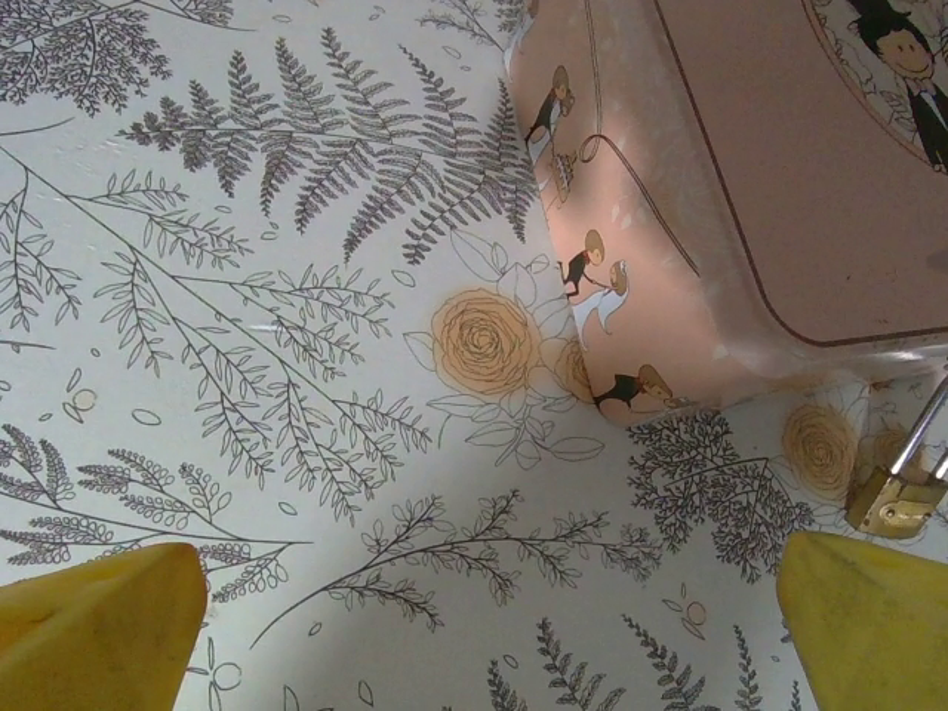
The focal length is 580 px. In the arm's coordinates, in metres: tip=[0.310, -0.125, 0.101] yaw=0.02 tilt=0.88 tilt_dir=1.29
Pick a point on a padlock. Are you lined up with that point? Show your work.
Padlock: pixel (899, 496)
Spot straight below the gripper: (392, 577)
Error right in the image: about 0.183 m
Error up in the image: about 0.025 m
Image right, in the arm's axes = (cos(yaw), sin(yaw)) = (cos(0.02), sin(0.02)) = (1.000, 0.020)
Image up, in the arm's axes = (-sin(yaw), cos(yaw)) = (-0.020, 1.000)
Move = error right * image right + error up * image up = 0.183 * (1.000, 0.020) + 0.025 * (-0.020, 1.000) = (0.182, 0.029) m
Goal = tip + move = (0.310, -0.125) + (0.182, 0.029) = (0.492, -0.096) m
Distance to move = sqrt(0.182^2 + 0.029^2) = 0.184 m
Lined up (within 0.02 m)? 0.184 >= 0.02, so no
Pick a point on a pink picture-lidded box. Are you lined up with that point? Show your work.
Pink picture-lidded box: pixel (735, 154)
Spot straight below the gripper: (392, 577)
Error right in the image: about 0.067 m
Error up in the image: about 0.099 m
Image right, in the arm's axes = (cos(yaw), sin(yaw)) = (cos(0.02), sin(0.02)) = (1.000, 0.020)
Image up, in the arm's axes = (-sin(yaw), cos(yaw)) = (-0.020, 1.000)
Move = error right * image right + error up * image up = 0.067 * (1.000, 0.020) + 0.099 * (-0.020, 1.000) = (0.065, 0.100) m
Goal = tip + move = (0.310, -0.125) + (0.065, 0.100) = (0.375, -0.025) m
Distance to move = sqrt(0.065^2 + 0.100^2) = 0.119 m
Lined up (within 0.02 m)? 0.119 >= 0.02, so no
